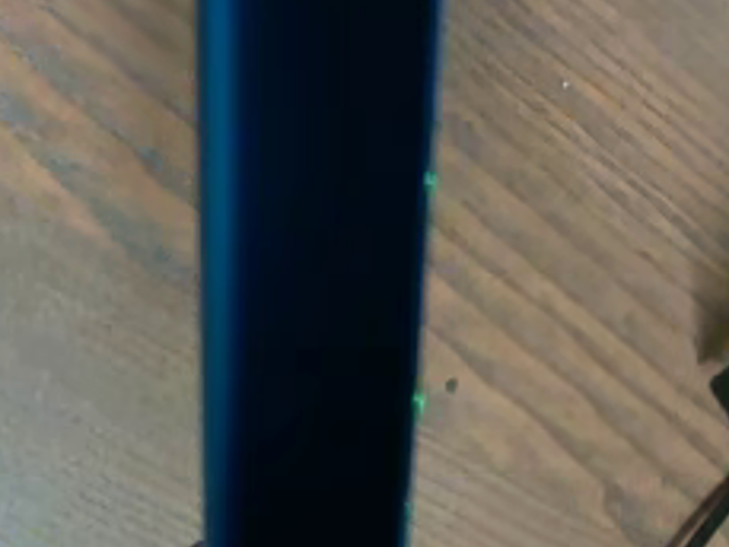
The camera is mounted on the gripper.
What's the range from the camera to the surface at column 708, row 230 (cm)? 33.1 centimeters from the camera.
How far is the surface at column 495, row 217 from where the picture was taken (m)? I'd estimate 0.302 meters.
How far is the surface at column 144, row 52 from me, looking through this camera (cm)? The depth is 26.0 centimeters.
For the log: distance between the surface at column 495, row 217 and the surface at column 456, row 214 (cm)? 1.2 centimeters or so.
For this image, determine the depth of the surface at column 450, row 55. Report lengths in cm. Somewhere near 29.4 centimeters.
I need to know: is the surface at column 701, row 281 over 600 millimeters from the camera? No.
